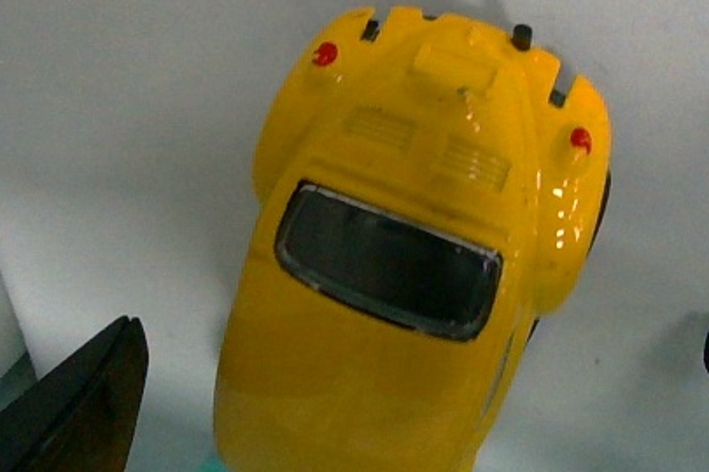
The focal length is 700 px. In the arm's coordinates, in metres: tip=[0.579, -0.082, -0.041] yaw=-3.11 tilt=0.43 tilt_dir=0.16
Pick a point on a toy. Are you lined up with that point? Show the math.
Toy: pixel (408, 285)
Spot straight below the gripper: (414, 321)
Error right in the image ≈ 0.003 m
Error up in the image ≈ 0.021 m
Image right, in the arm's axes = (cos(yaw), sin(yaw)) = (cos(-3.11), sin(-3.11)) = (-1.000, -0.032)
Image up, in the arm's axes = (-sin(yaw), cos(yaw)) = (0.032, -1.000)
Move = error right · image right + error up · image up = 0.003 · (-1.000, -0.032) + 0.021 · (0.032, -1.000) = (-0.002, -0.021) m
Target = tip + move = (0.579, -0.082) + (-0.002, -0.021) = (0.577, -0.103) m
Length of the move = √((-0.002)² + (-0.021)²) = 0.021 m
Lined up (within 0.02 m)? 0.021 ≥ 0.02, so no
